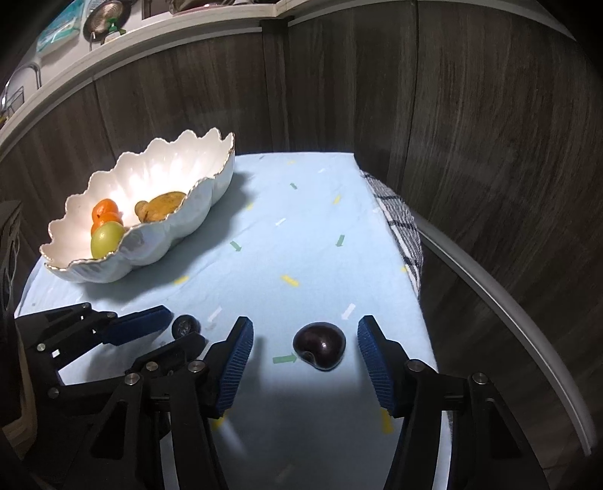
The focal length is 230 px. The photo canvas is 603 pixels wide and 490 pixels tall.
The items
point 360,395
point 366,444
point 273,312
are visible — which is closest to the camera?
point 366,444

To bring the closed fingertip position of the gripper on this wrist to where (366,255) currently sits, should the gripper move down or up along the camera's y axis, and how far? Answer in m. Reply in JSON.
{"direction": "up", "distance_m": 0.040}

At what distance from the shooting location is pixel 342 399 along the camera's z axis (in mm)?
113

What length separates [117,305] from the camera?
0.164 metres

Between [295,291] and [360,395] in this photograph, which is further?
[295,291]

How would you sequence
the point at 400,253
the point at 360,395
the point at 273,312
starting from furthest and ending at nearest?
the point at 400,253
the point at 273,312
the point at 360,395

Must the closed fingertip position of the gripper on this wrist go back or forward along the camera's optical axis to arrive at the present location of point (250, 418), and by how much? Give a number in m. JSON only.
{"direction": "back", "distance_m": 0.021}

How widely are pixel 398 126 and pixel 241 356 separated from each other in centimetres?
31.9

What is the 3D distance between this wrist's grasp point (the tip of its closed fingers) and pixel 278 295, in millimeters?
44

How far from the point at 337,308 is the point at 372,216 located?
0.343 feet

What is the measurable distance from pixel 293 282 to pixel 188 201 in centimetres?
10.3

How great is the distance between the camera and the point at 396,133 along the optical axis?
0.270 m

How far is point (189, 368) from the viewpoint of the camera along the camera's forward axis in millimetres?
72

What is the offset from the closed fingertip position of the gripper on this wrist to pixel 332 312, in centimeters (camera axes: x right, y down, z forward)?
(1.8, -0.1, 2.5)

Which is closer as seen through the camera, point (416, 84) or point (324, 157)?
point (416, 84)

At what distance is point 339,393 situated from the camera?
116 mm

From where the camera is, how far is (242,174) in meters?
0.310

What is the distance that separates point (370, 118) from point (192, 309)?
34.3cm

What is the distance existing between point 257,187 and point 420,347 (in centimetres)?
25.0

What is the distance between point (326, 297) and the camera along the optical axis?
16.3cm

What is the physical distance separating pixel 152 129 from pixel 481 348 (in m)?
0.752

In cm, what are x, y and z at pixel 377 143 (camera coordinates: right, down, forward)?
(11.1, -17.8, 31.3)

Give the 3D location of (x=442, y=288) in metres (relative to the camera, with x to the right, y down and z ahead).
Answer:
(0.209, 0.044, 0.308)

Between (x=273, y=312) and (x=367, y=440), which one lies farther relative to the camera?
(x=273, y=312)

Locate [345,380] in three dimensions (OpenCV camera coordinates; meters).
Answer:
(0.024, 0.070, 0.121)

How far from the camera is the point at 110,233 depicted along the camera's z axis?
168 millimetres

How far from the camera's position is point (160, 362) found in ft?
0.332
